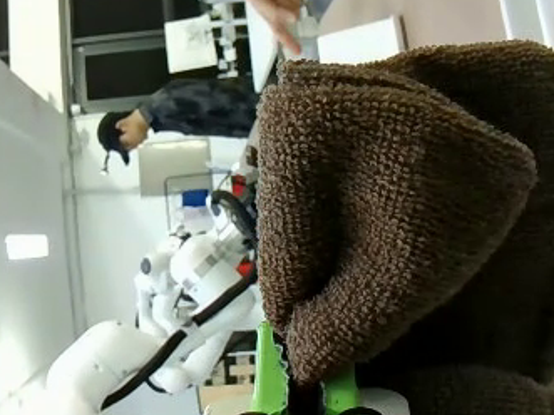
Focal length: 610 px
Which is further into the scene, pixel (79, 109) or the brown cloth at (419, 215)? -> pixel (79, 109)
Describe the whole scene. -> A brown, textured cloth is held up close by a gripper with green fingers, filling much of the right side. Behind it, in a bright room that appears turned sideways, are a white robot with black parts and a person in a dark cap and dark top.
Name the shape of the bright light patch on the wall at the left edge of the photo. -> Roughly rectangular
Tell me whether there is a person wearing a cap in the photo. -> Yes, a person in a dark cap is in the background.
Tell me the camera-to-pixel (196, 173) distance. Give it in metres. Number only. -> 6.14
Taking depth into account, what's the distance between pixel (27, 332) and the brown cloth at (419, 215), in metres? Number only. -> 4.59
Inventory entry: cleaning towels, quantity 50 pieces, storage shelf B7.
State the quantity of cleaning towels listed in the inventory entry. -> 50 pieces
